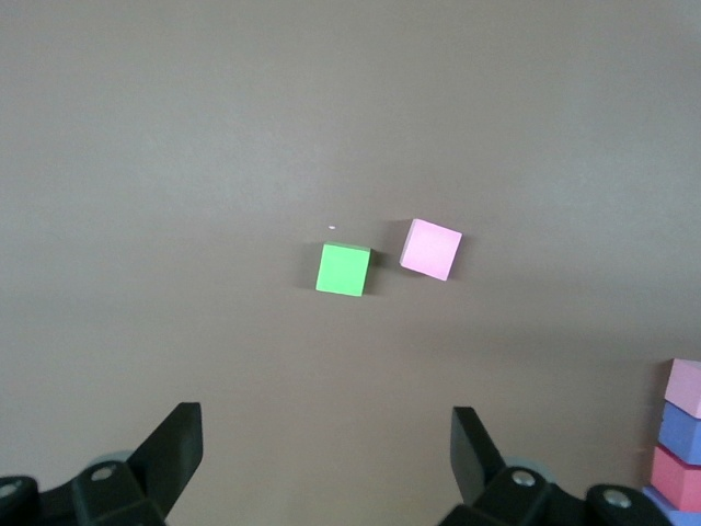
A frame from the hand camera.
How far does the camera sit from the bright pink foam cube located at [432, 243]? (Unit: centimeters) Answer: 53.5
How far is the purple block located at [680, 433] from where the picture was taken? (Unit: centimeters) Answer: 58.3
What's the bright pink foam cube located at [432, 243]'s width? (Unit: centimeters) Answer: 6.4
